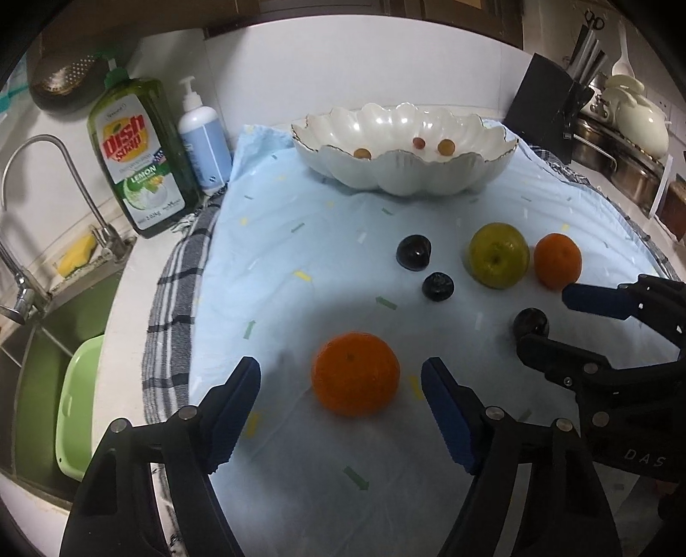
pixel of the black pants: Black pants not visible
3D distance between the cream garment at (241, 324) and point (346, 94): Not in this picture
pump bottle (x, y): (203, 133)
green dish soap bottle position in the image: (136, 159)
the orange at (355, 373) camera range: 0.116 metres
